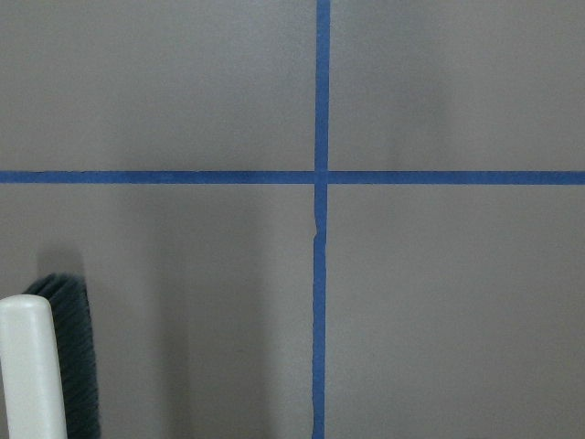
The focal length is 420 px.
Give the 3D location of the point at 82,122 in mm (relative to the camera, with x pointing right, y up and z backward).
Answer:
(-164, 75, -329)

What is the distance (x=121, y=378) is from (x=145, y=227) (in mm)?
126

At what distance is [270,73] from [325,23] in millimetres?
55

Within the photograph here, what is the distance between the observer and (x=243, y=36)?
31.7 cm

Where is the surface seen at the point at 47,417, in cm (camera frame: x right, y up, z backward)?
(-17.3, -14.0, -29.6)

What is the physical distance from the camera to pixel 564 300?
32.0 cm

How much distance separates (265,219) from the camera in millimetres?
327

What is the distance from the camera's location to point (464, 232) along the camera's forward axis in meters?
0.320

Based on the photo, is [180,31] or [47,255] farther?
[47,255]

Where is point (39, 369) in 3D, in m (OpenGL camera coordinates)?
(-0.176, -0.106, -0.293)

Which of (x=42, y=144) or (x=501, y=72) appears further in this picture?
(x=42, y=144)

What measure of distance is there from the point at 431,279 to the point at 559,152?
0.132 metres

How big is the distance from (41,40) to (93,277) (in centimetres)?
18.9

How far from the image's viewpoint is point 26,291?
13.48 inches

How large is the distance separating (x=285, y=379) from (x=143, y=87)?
25.3 centimetres

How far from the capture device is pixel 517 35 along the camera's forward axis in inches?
12.04

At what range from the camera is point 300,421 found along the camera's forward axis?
339 mm

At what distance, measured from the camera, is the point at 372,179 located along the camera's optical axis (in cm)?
32.0

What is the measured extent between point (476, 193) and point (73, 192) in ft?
1.022

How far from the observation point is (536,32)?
1.000 feet

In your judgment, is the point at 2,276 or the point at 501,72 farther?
the point at 2,276
